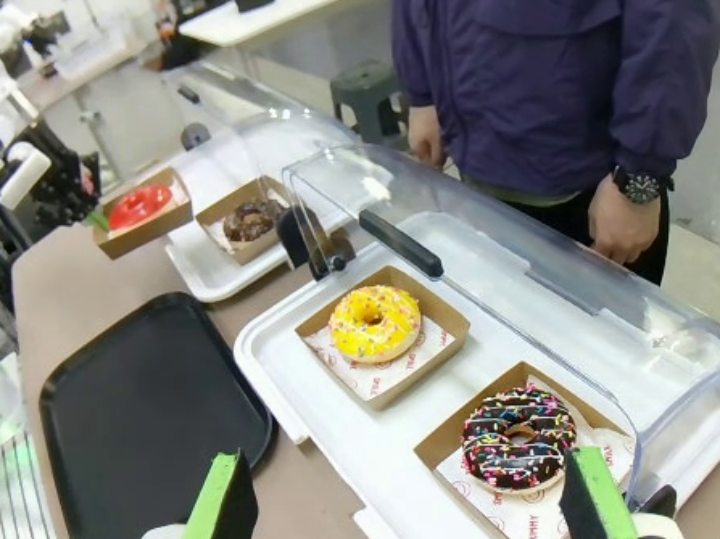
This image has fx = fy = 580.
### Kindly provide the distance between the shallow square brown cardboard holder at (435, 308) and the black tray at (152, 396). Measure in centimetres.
I get 35.0 cm.

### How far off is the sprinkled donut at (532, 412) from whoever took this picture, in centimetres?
The camera is 46.6 cm from the sprinkled donut at (532, 412).

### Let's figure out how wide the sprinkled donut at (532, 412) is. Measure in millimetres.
Maybe 91 mm.

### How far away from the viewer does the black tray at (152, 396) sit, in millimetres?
Somewhere near 616 mm.

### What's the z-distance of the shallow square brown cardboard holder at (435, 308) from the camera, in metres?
Roughly 0.605 m from the viewpoint.

